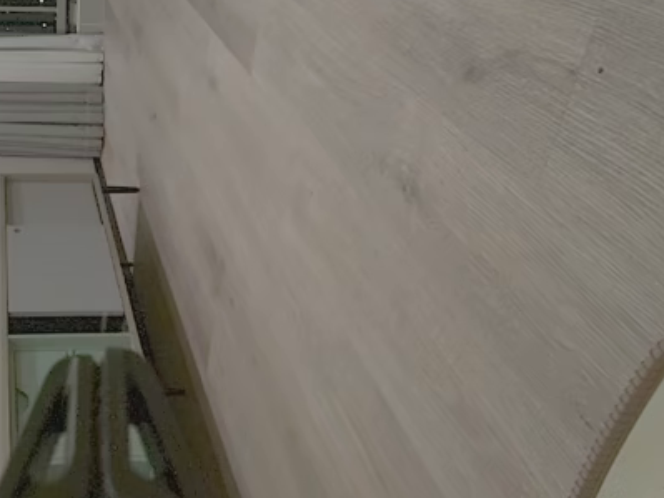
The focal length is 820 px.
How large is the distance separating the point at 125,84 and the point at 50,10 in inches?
42.95

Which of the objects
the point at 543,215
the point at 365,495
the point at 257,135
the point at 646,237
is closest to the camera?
the point at 646,237

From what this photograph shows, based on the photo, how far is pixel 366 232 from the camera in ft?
4.00

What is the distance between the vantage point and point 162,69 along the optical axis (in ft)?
8.55

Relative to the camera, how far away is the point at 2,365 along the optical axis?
192.1 cm

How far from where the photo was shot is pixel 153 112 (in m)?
2.73

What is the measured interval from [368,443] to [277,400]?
41.4 cm

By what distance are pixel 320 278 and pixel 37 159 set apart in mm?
2874

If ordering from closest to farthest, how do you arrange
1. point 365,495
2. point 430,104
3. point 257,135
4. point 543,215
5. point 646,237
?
point 646,237 → point 543,215 → point 430,104 → point 365,495 → point 257,135

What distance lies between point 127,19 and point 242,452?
2072 mm

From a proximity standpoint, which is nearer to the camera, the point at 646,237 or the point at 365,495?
the point at 646,237

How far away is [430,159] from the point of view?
41.37 inches

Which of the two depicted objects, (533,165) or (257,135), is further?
(257,135)

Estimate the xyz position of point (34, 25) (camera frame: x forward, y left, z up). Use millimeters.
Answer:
(4032, 1485, 1148)

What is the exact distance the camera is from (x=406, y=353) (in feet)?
3.68

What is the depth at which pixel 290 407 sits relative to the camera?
155.0 cm

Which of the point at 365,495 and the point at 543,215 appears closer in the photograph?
the point at 543,215

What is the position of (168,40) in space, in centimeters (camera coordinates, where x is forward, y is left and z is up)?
(249.6, 48.2, 63.2)

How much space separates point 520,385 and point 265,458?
2.952 feet

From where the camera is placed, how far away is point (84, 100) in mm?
3860

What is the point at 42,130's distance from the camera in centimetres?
384.7

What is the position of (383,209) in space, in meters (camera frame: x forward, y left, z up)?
(1.166, -0.064, 0.052)

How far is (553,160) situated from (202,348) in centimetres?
148.4
